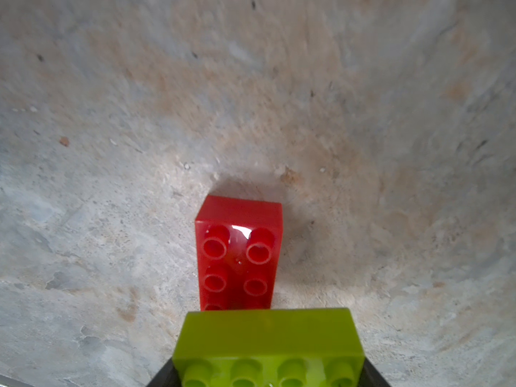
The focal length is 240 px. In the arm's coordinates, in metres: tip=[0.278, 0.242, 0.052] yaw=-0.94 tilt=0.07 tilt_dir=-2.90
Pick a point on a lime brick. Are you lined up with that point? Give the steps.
Lime brick: at (253, 359)
Spot straight below the gripper: (265, 365)
Error right in the image: about -0.003 m
Error up in the image: about 0.017 m
Image right, in the arm's axes = (cos(yaw), sin(yaw)) = (cos(-0.94), sin(-0.94)) = (0.590, -0.808)
Image up, in the arm's axes = (-sin(yaw), cos(yaw)) = (0.808, 0.590)
Move = error right * image right + error up * image up = -0.003 * (0.590, -0.808) + 0.017 * (0.808, 0.590) = (0.012, 0.012) m
Target = tip + move = (0.278, 0.242) + (0.012, 0.012) = (0.290, 0.254) m
Distance to move = sqrt(0.012^2 + 0.012^2) = 0.017 m
Lined up (within 0.02 m)? 0.017 < 0.02, so yes
